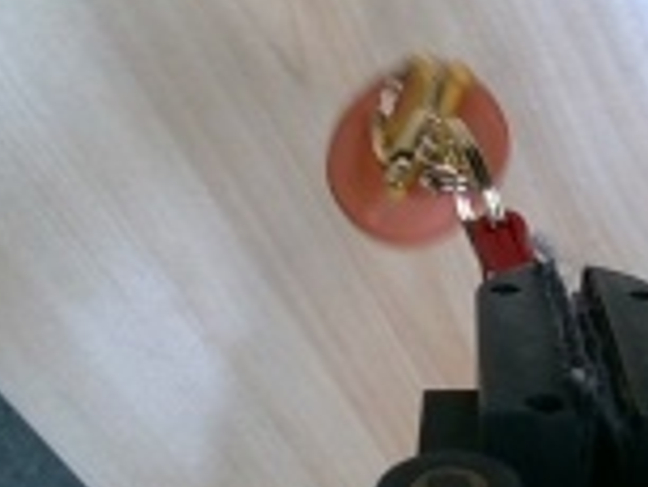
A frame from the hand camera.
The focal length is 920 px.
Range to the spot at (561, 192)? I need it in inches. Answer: 12.3
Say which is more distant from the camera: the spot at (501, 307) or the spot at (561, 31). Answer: spot at (561, 31)
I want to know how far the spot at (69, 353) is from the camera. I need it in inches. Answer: 12.5
